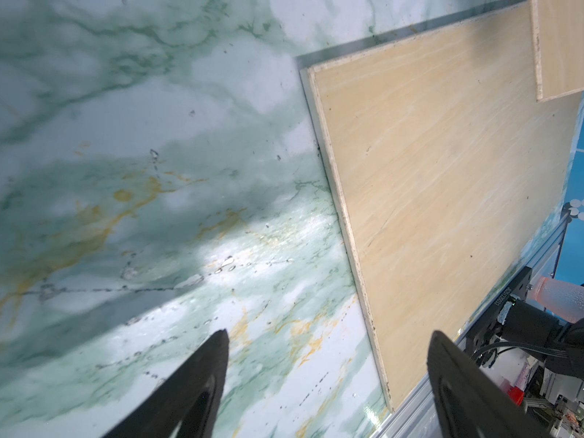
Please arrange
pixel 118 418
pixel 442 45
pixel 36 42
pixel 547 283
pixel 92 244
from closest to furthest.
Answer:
pixel 36 42, pixel 92 244, pixel 118 418, pixel 442 45, pixel 547 283

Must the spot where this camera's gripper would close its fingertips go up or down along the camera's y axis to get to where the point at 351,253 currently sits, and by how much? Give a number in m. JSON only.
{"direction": "up", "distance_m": 0.025}

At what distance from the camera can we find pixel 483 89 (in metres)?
0.179

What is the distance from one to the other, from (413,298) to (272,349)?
133 mm

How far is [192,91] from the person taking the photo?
9.5 centimetres

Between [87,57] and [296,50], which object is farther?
[296,50]

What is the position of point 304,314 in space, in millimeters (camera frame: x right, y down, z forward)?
(9, 55, 154)

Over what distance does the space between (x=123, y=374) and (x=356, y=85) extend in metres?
0.162

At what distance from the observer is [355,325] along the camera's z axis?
0.184m

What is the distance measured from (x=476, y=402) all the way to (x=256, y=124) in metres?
0.116

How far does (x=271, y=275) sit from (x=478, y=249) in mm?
252

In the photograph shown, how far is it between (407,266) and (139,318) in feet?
0.577

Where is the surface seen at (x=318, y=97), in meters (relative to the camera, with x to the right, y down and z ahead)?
(0.013, -0.054, 0.112)

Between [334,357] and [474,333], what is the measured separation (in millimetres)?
264

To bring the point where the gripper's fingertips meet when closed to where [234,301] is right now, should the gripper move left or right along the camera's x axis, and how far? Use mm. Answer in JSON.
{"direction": "left", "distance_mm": 40}

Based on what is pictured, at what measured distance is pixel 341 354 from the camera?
7.27 inches

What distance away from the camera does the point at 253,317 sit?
13.7cm

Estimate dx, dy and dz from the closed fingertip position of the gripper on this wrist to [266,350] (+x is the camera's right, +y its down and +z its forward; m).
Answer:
(-0.026, 0.025, 0.051)

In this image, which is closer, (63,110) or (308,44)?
(63,110)

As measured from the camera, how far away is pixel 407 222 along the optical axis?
0.578 ft

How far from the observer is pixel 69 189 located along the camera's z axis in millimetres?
88

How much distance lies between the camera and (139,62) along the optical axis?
0.282 feet

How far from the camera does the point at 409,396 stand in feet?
0.876

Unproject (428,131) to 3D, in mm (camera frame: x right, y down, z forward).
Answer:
(98, -58, 161)

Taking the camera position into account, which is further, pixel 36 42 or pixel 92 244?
pixel 92 244

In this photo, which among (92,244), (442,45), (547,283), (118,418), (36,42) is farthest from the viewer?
(547,283)

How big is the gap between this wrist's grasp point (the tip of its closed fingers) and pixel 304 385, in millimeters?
97
